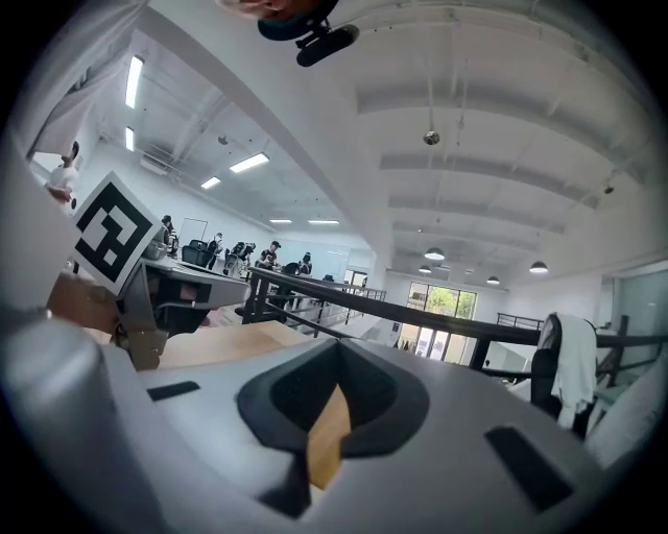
> Let me know the depth of pixel (300, 174). No need to be exact.
about 13 ft
> Find the distance between pixel (300, 174) and pixel (376, 139). No need to be exact.
about 7 ft
> Please tell me the depth of pixel (455, 218) as seen from the camera. No need to be exact.
about 13 ft
> Judging from the image, how far is pixel (259, 170) from pixel (292, 269)? No need to be exact.
about 13 ft
